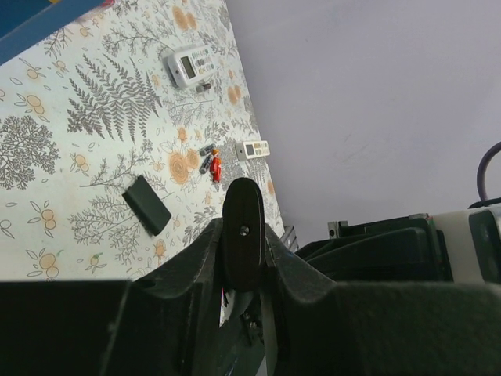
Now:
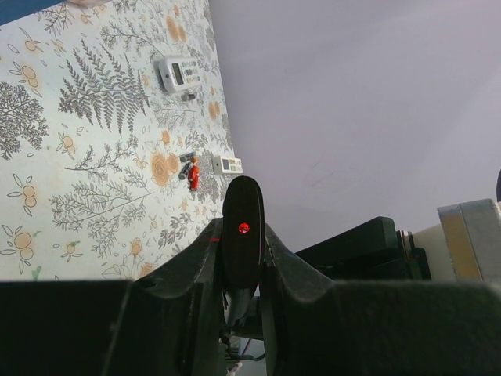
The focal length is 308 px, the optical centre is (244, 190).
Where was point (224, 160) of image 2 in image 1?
[247, 146]
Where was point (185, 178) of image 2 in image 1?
[206, 171]
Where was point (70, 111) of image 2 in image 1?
[79, 130]
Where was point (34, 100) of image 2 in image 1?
[43, 127]
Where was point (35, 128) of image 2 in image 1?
[46, 153]
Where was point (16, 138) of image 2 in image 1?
[29, 167]
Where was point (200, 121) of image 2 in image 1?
[219, 110]
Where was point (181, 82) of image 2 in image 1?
[192, 75]
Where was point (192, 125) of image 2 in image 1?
[211, 116]
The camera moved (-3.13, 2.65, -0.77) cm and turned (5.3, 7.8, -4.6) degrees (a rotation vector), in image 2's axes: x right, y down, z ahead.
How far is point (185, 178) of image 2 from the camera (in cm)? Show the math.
In image 1: (206, 171)
Lens distortion: small
With the camera's turn undone = (206, 171) rotated by (-5.3, -7.8, 4.6) degrees = (163, 195)
Disparity in x = 163 − 185 = -22 px
Pixels from centre = 163 − 244 = -81 px
Depth = (focal length × move right − pixels from centre × move ahead) ÷ disparity = (308 × (-3.13) − (-81) × (-0.77)) ÷ (-22) = (-964.04 − 62.37) ÷ (-22) = -1026.41 ÷ (-22) = 46.7 cm
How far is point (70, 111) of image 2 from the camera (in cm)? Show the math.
In image 1: (79, 130)
Lens distortion: small
With the camera's turn undone = (79, 130) rotated by (-5.3, -7.8, 4.6) degrees = (29, 140)
Disparity in x = 29 − 70 = -41 px
Pixels from centre = 29 − 244 = -215 px
Depth = (focal length × move right − pixels from centre × move ahead) ÷ disparity = (308 × (-3.13) − (-215) × (-0.77)) ÷ (-41) = (-964.04 − 165.55) ÷ (-41) = -1129.59 ÷ (-41) = 27.6 cm
